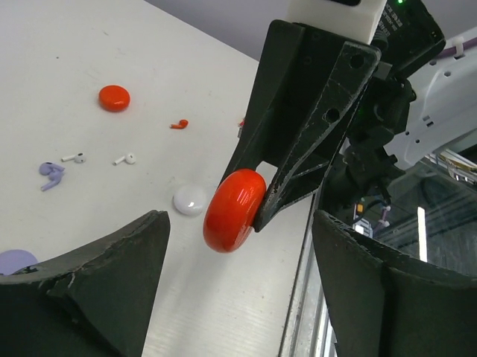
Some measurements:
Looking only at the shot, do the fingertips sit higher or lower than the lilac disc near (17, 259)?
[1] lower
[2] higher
2
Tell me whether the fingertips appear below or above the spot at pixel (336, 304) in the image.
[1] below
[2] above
2
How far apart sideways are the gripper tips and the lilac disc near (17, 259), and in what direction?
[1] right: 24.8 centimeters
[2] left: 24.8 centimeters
2
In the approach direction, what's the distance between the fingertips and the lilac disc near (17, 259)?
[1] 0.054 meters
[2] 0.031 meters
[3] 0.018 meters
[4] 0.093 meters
1
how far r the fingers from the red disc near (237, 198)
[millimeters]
10 millimeters
